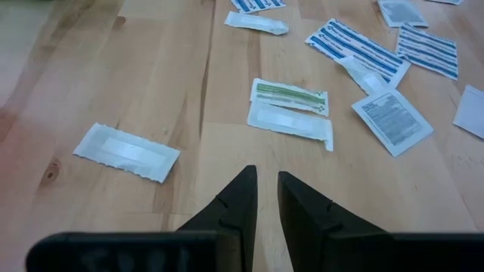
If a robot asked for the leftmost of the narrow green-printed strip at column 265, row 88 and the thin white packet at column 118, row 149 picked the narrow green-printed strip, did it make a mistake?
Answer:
yes
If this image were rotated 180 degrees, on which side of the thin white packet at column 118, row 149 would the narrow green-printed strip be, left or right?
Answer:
left
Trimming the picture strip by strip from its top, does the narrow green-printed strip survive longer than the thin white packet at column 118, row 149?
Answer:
no
